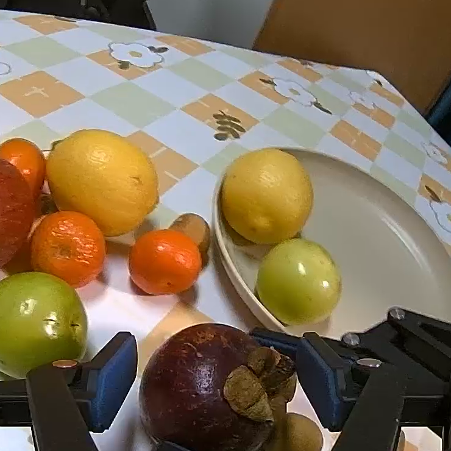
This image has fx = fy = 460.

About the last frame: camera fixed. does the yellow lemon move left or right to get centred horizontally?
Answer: Right
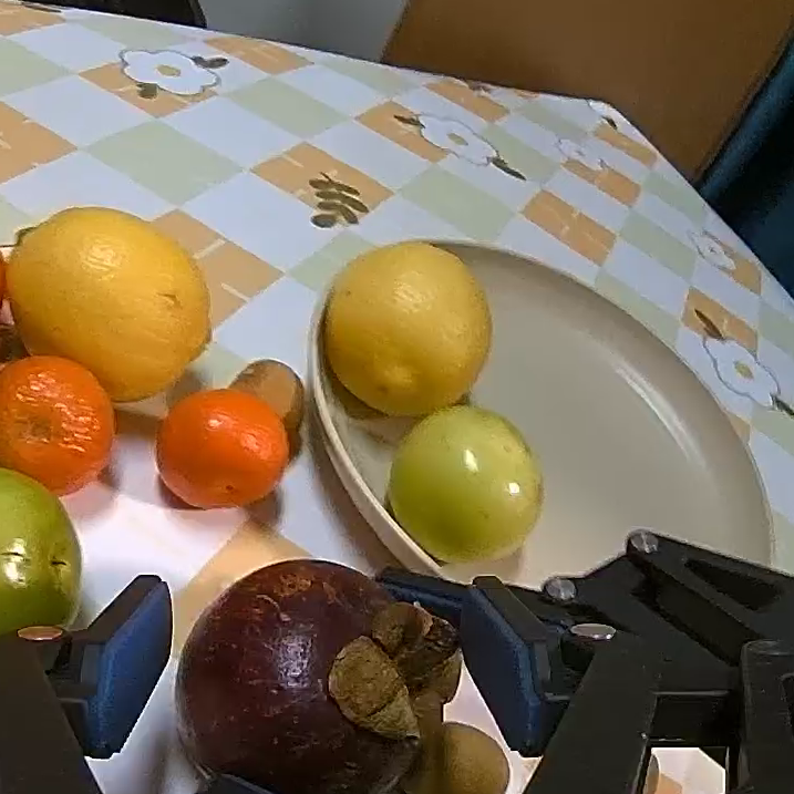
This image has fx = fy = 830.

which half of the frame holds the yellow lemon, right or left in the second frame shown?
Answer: Left
